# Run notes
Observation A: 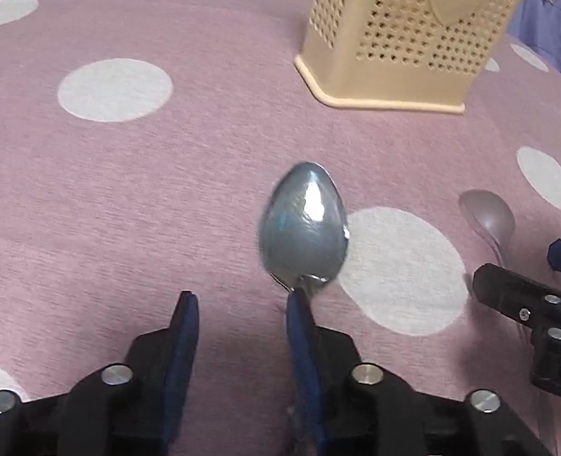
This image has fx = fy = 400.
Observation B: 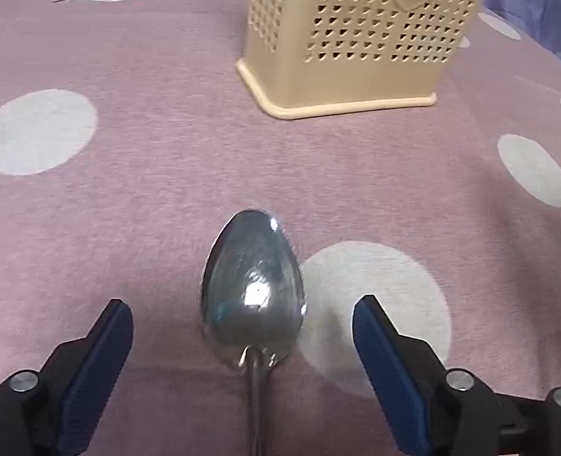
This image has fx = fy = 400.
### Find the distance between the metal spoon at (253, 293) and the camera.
12.6 cm

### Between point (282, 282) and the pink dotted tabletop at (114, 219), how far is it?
7.6 cm

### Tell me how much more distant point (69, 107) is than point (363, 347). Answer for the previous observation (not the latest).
4.6 cm

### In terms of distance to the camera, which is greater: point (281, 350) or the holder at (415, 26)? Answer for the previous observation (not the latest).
the holder at (415, 26)

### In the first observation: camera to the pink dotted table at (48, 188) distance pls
15.7 cm

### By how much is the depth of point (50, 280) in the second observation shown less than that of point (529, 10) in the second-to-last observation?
51.7 cm

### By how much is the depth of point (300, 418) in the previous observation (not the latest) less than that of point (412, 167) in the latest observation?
8.3 cm

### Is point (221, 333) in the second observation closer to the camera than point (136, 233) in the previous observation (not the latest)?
yep

